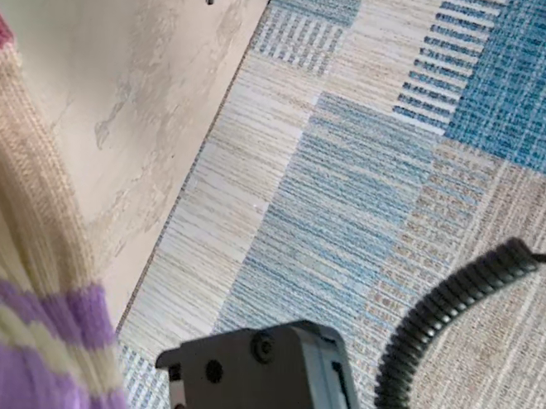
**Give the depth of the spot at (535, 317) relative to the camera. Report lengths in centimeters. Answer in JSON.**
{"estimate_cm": 77}

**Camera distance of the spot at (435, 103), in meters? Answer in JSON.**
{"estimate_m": 0.79}

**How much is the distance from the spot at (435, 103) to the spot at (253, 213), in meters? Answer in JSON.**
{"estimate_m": 0.25}

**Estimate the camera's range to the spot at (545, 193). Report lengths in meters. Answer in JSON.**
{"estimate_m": 0.77}

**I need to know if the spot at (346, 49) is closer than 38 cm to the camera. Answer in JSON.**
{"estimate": false}

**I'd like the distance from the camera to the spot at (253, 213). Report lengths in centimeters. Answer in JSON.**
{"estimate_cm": 79}

